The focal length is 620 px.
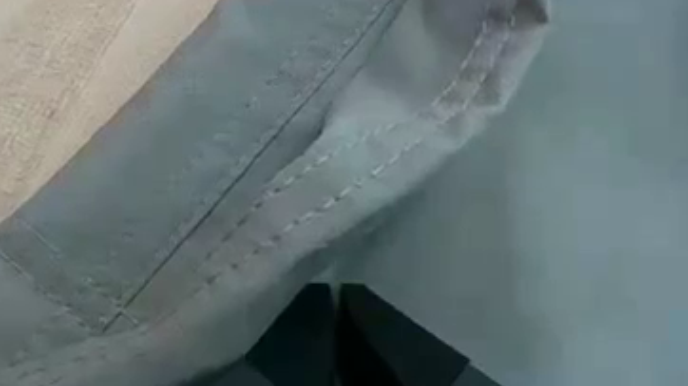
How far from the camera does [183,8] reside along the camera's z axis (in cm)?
13.1

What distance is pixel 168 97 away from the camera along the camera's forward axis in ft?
0.380

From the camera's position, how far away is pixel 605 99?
5.26 inches

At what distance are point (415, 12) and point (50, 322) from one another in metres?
0.094

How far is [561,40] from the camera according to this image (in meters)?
0.136

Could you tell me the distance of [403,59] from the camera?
12.7 cm

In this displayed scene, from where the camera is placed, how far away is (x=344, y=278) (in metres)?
0.112

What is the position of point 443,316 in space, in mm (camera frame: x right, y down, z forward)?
(18, 22, 114)

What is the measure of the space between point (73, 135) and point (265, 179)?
0.131 ft

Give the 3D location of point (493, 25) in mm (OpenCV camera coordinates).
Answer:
(30, -34, 131)

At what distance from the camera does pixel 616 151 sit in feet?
0.428

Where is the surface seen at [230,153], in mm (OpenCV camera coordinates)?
(-21, -7, 113)

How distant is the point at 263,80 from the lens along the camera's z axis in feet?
0.392

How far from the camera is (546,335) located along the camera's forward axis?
116mm

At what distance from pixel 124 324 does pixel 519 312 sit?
0.071 m

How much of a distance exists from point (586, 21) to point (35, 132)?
0.117 metres

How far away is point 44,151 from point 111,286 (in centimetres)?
3.3

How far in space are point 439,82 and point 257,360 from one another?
7.3 centimetres
